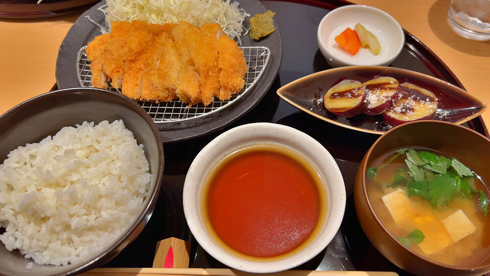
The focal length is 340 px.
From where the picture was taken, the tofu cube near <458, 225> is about 9.1 in away.
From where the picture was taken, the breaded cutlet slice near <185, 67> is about 12.9 in away.
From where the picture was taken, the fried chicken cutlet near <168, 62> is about 12.8 in away.
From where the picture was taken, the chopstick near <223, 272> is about 8.7 in away.
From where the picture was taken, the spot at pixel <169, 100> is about 12.9 in away.
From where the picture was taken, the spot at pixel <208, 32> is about 13.4 in away.
